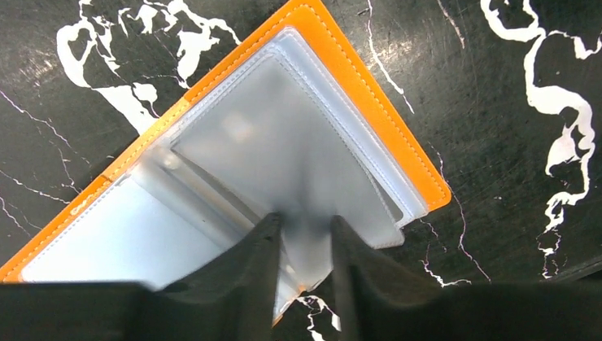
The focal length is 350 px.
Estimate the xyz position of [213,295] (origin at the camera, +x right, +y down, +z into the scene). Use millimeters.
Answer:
(-16, 24, 66)

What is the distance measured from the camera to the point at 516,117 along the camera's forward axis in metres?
0.145

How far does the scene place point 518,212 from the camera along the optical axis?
16.8cm

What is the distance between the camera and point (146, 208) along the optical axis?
0.448 ft

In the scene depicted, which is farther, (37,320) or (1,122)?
(1,122)

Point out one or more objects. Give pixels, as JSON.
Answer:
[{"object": "raised clear pocket leaf", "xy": [297, 145]}]

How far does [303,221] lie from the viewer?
5.63 inches

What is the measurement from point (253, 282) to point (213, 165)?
0.211ft

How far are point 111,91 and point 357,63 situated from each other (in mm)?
89

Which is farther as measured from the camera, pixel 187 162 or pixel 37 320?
pixel 187 162

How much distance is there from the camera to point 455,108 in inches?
5.55

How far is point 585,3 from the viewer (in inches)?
4.99

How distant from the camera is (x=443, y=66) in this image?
13.3 centimetres

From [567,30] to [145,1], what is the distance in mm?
152

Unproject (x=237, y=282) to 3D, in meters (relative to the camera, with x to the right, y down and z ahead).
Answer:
(-0.014, 0.025, 0.077)

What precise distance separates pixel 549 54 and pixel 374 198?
88 millimetres

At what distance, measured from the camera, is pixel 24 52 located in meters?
0.120
